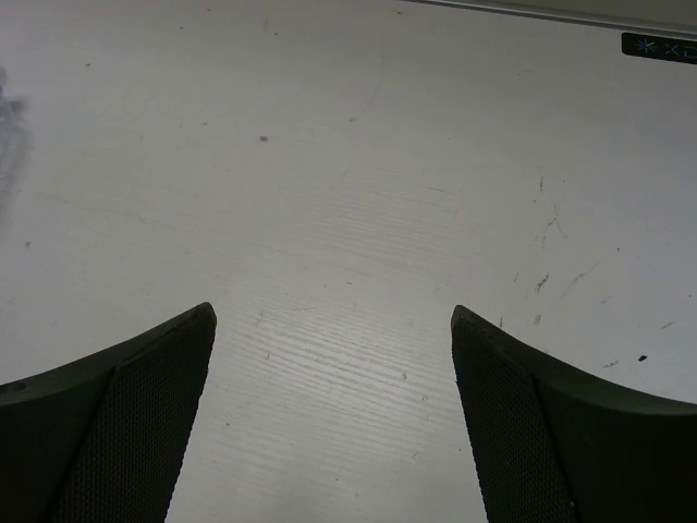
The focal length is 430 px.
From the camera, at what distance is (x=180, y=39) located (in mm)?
414

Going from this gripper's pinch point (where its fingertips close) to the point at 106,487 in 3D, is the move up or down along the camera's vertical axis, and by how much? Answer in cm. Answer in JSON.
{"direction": "down", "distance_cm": 2.8}

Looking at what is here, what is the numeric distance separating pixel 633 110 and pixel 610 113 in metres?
0.020

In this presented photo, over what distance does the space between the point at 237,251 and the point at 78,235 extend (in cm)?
11.9

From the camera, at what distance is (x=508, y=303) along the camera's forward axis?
0.265m

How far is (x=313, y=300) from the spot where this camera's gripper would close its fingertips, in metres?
0.123

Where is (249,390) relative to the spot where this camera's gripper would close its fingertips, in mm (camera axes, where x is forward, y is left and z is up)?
(95, 51, -54)

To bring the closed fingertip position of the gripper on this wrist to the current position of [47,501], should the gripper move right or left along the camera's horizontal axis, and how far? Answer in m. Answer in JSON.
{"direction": "left", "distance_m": 0.045}

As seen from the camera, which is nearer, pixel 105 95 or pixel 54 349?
pixel 54 349

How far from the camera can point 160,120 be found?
35.9 cm

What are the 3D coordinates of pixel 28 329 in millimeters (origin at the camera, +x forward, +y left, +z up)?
(269, 204, -39)

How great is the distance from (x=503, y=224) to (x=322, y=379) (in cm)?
16.1

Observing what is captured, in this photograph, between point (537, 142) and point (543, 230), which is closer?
point (543, 230)

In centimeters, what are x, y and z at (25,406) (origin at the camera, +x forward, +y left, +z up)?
(6.5, 5.0, -2.1)

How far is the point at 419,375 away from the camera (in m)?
0.245

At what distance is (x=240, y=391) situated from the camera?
0.245 meters

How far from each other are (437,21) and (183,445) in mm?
432

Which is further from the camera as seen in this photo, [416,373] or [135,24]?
[135,24]

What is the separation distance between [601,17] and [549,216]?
0.254 meters

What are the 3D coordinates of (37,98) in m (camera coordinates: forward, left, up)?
(0.379, 0.280, 0.152)

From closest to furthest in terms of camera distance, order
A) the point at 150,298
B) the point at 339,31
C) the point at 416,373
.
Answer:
1. the point at 416,373
2. the point at 150,298
3. the point at 339,31

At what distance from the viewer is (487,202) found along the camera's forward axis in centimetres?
30.4

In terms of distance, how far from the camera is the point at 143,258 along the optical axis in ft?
0.957

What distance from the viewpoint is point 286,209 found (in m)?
0.307

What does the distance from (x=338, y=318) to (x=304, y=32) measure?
11.86 inches

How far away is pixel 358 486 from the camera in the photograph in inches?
8.60

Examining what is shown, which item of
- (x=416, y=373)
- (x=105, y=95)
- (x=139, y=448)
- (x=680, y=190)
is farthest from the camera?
(x=105, y=95)
